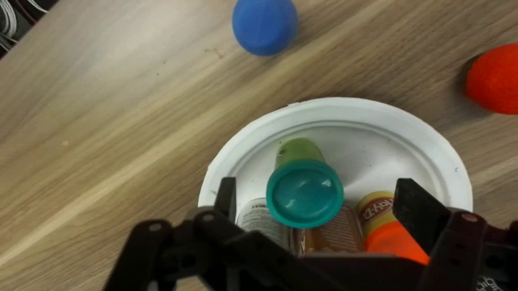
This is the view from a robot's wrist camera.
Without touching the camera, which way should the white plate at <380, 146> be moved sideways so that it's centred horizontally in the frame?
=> left
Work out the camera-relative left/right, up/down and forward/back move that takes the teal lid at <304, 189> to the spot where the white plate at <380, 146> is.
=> 6.4 centimeters to the right, 2.8 centimeters up and 3.6 centimeters forward
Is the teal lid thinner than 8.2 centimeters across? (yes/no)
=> yes
